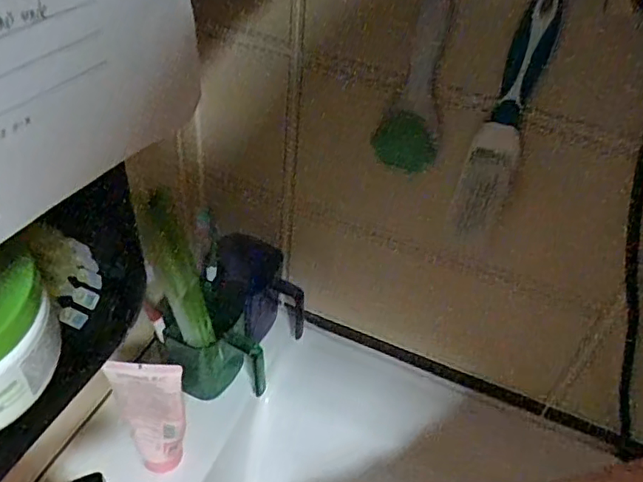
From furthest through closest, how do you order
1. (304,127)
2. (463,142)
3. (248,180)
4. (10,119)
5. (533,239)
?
(248,180) > (304,127) > (533,239) > (463,142) > (10,119)

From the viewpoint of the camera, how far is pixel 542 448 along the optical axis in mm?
580

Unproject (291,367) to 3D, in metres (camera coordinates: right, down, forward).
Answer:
(-0.032, 0.136, 0.612)

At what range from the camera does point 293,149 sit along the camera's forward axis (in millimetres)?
548

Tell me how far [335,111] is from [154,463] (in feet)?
1.149

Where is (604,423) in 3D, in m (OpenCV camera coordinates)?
(0.273, 0.175, 0.556)

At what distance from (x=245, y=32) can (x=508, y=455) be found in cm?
47.3

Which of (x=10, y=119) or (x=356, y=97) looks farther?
(x=356, y=97)

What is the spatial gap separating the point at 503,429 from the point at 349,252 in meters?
0.246

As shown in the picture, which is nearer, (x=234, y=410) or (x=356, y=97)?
(x=356, y=97)

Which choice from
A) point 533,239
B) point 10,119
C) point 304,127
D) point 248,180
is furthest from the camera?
point 248,180

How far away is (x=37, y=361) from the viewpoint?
9.92 inches

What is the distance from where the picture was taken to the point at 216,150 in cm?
56.2

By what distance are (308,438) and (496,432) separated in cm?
19.4

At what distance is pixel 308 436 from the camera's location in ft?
1.979

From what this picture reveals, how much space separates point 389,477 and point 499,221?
297 millimetres

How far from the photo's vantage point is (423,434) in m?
0.597

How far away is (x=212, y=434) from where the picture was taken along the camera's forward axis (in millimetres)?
577

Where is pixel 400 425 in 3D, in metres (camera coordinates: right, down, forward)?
(0.082, 0.193, 0.600)

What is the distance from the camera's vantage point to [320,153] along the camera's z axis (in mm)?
539

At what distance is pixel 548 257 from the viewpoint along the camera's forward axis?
475 millimetres

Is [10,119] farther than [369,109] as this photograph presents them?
No

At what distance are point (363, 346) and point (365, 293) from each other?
9.1 cm
